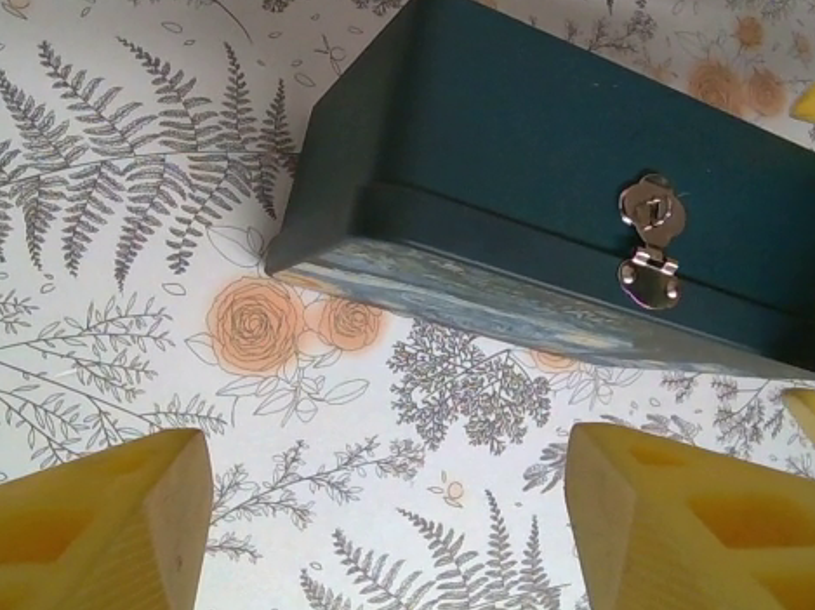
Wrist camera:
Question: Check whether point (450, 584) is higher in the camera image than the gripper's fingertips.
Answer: No.

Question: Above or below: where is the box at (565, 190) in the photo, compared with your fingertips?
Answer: In the photo, the box at (565, 190) is above the fingertips.

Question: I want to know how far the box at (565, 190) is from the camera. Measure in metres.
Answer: It's roughly 0.192 m from the lens.

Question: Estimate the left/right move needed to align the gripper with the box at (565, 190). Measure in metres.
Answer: Around 0.051 m to the right.

